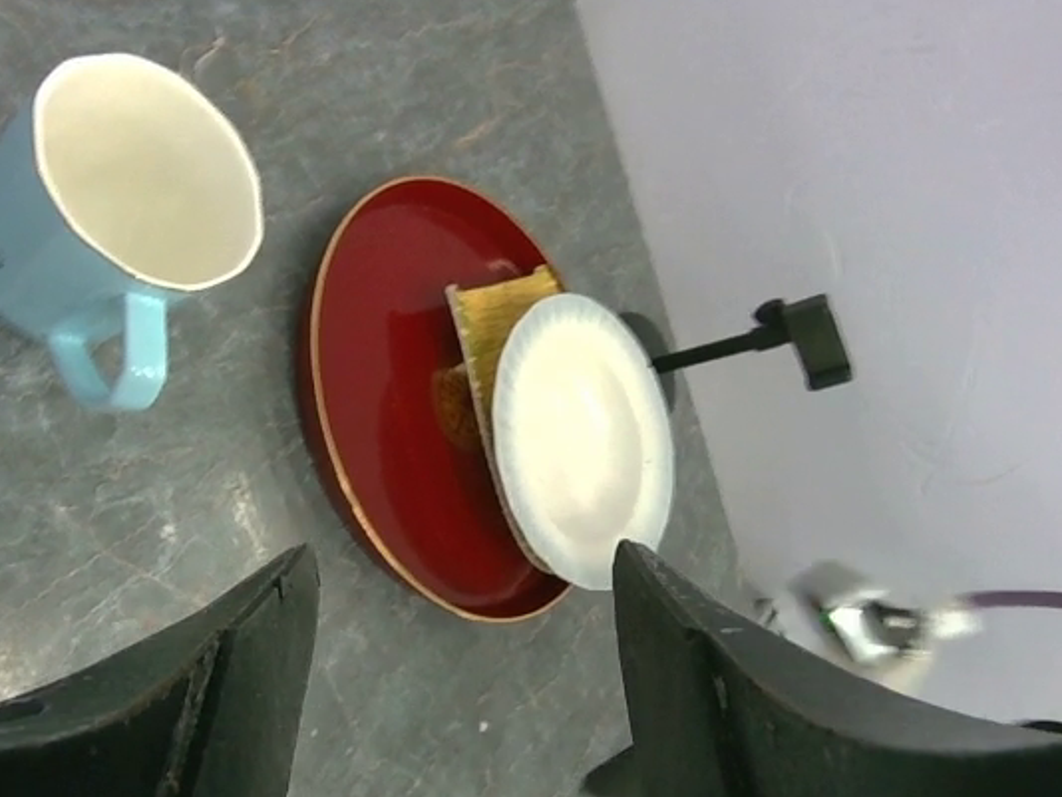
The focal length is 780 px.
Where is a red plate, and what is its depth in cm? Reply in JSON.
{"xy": [418, 495], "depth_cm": 48.9}
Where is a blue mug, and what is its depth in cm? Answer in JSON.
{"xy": [114, 201], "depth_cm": 31.3}
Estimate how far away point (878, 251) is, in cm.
74.1
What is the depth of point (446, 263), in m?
0.553
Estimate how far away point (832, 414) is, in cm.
80.2
